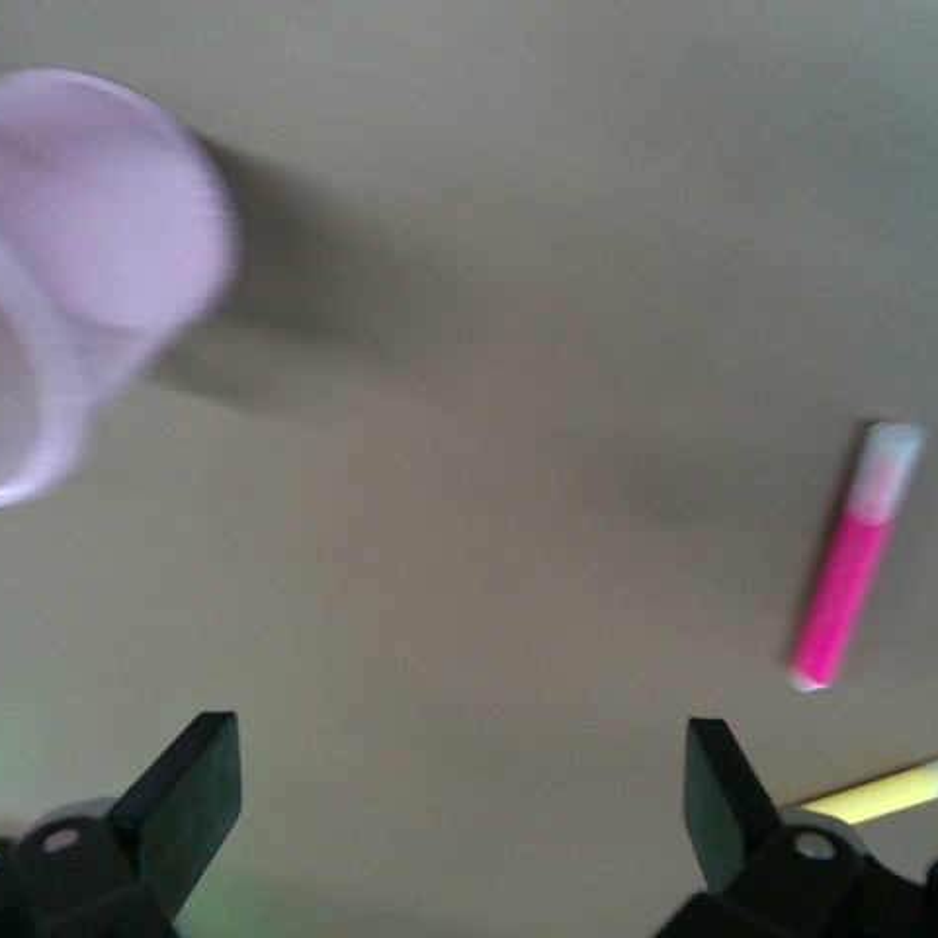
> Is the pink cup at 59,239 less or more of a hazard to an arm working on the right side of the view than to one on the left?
Less.
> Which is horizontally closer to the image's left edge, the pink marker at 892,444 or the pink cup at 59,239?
The pink cup.
